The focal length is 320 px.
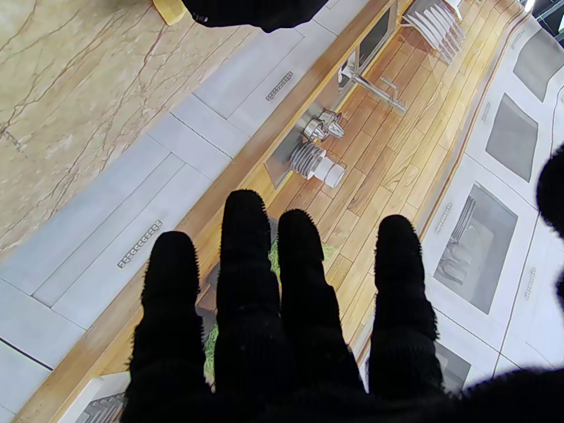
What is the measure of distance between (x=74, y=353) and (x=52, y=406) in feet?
0.186

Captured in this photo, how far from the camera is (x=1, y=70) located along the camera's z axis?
21.3 centimetres

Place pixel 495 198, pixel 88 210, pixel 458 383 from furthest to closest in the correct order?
pixel 495 198
pixel 458 383
pixel 88 210

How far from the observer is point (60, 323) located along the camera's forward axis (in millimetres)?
410

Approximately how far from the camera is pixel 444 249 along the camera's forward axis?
0.543 meters

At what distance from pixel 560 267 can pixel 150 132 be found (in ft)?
2.620

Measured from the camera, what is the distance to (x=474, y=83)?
2.240ft

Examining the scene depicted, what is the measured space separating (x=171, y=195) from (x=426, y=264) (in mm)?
424

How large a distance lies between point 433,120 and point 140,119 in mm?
525

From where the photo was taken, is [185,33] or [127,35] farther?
[185,33]

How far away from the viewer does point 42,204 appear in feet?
1.236

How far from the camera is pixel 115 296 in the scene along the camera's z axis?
435 mm

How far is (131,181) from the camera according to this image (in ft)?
1.558

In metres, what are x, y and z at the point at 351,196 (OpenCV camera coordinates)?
(0.119, -0.026, 0.540)

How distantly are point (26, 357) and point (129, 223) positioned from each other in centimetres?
18.6

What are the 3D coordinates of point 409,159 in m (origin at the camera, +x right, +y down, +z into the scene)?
(0.240, -0.097, 0.581)

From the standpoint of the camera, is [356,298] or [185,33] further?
[356,298]

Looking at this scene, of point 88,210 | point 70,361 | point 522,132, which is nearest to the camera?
point 70,361

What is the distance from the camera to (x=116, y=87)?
334 millimetres

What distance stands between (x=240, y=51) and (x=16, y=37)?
0.422 m

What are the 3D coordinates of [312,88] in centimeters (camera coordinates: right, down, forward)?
(5.9, -22.7, 58.9)

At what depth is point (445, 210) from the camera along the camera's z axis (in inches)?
22.27

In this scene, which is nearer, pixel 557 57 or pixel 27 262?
pixel 27 262
